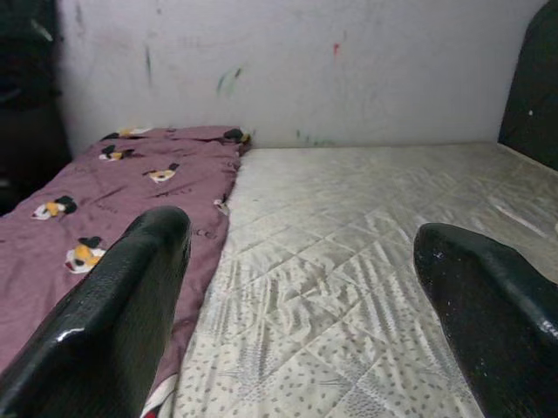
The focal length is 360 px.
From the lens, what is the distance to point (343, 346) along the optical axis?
1.818ft

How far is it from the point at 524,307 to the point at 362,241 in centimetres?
76.9

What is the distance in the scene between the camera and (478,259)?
7.3 cm

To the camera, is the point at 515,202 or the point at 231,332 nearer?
the point at 231,332

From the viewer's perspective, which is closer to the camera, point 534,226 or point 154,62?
point 534,226

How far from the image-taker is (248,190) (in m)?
1.068

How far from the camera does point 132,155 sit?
4.049 feet

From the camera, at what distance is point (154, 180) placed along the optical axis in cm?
106.4

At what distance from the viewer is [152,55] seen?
127.6 centimetres

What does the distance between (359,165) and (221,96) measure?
581mm

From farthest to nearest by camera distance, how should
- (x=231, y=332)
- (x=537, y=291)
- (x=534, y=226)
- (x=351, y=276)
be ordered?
(x=534, y=226)
(x=351, y=276)
(x=231, y=332)
(x=537, y=291)

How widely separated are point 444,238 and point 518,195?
112.9 cm

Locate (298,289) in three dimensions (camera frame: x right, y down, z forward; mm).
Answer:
(33, 151, 675)

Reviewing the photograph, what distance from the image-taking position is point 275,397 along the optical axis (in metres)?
0.481

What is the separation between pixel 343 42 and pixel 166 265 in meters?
1.367

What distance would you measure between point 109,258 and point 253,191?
3.257 ft

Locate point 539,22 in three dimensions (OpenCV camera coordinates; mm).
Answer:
(871, -635, 1195)

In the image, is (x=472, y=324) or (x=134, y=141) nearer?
(x=472, y=324)

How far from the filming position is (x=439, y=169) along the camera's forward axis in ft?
3.919

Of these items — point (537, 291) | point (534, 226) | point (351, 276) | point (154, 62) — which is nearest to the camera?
point (537, 291)

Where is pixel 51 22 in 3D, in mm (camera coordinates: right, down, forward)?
(-779, -640, 1204)

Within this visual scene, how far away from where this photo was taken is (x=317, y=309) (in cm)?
62.7

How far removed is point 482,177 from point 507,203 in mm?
179
